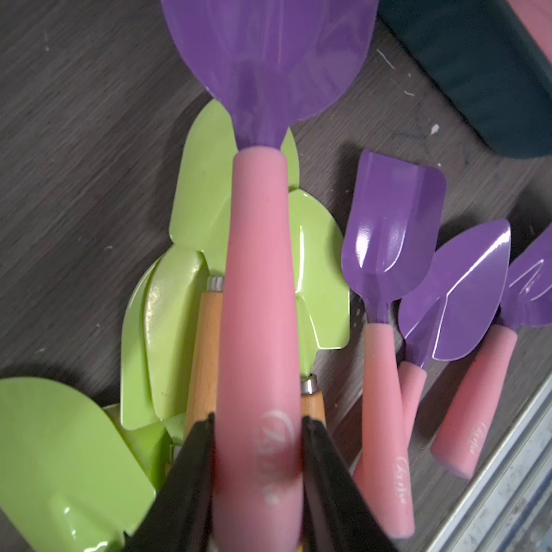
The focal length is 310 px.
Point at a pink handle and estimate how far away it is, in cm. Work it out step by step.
Location: (457, 447)
Endpoints: (449, 470), (499, 325)
Apparent size = √((499 - 449)² + (470 - 325)²) = 153 px
Physical size ≈ 10.0 cm
Depth = focal length × physical size / apparent size = 310 × 10.0 / 153 = 20.3 cm
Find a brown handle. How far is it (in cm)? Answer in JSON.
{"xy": [205, 359], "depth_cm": 15.2}
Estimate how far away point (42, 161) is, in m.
0.155
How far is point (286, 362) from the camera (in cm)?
7.3
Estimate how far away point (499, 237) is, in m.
0.208
